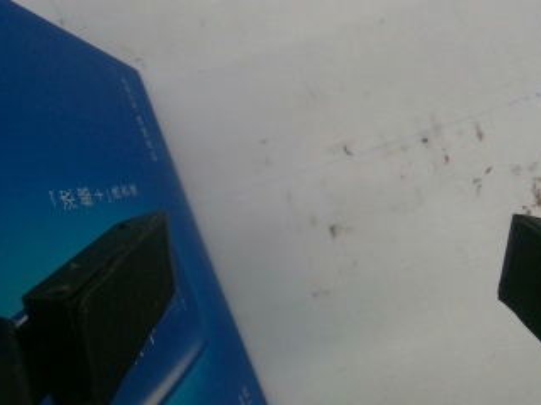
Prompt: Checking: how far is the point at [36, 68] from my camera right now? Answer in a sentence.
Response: The point at [36, 68] sits about 13.4 cm away.

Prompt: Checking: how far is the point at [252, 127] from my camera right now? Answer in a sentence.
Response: The point at [252, 127] sits about 22.4 cm away.

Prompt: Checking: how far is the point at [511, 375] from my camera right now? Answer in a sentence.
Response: The point at [511, 375] sits about 22.3 cm away.

